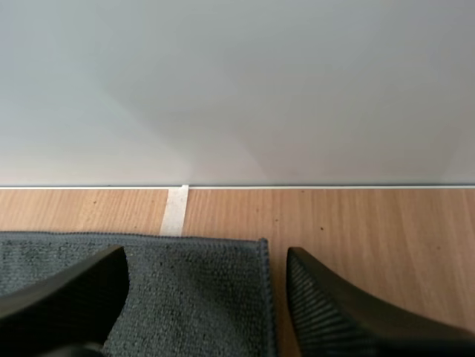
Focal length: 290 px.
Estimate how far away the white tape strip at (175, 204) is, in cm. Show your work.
Real size ~ 2.5 cm
Edge pixels: (170, 235), (179, 186)
Size in pixels = sqrt((179 - 170)**2 + (235 - 186)**2) = 50 px
Depth = focal length * real size / size in pixels = 290 * 2.5 / 50 = 14.5 cm
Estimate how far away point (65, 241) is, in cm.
15.1
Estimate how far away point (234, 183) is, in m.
0.15
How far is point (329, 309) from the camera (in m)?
0.07
